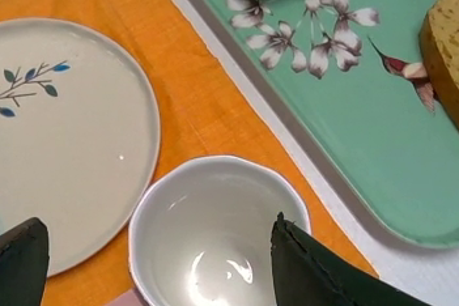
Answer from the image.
- end effector lateral offset to the pink mug at pixel (213, 246): Right by 1.0 inches.
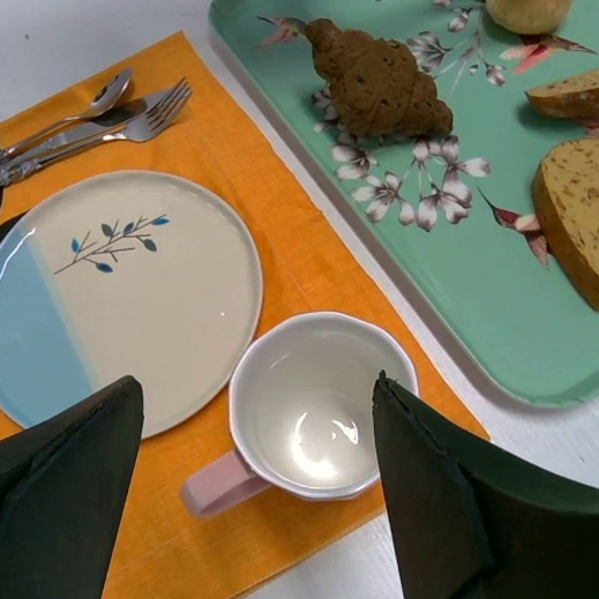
- end effector lateral offset to the pink cup at pixel (312, 405): Right by 1.0 inches.
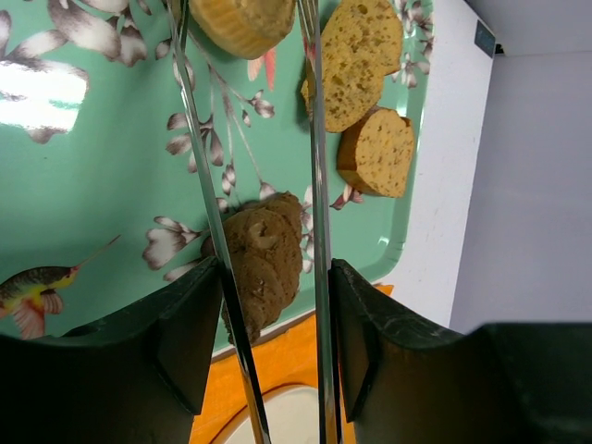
- end effector lateral offset to the tray at pixel (92, 184): Left by 3.7 inches.
